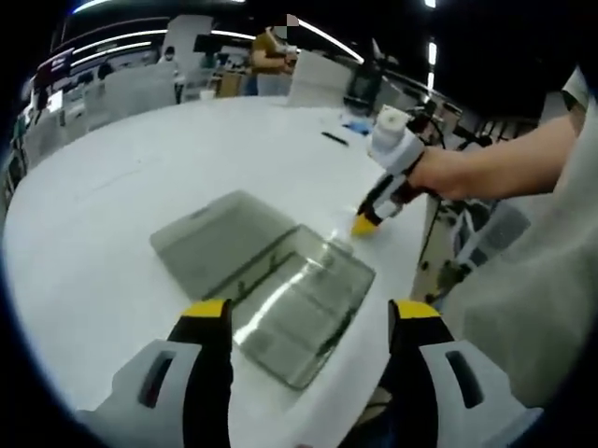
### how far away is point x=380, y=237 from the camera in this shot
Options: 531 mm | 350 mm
350 mm

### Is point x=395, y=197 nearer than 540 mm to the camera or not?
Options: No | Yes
Yes

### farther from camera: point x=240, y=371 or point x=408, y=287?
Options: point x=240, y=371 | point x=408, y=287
point x=408, y=287

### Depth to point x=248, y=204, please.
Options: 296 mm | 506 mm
296 mm

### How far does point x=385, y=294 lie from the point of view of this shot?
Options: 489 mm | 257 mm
257 mm

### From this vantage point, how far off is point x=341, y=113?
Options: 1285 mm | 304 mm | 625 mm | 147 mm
1285 mm

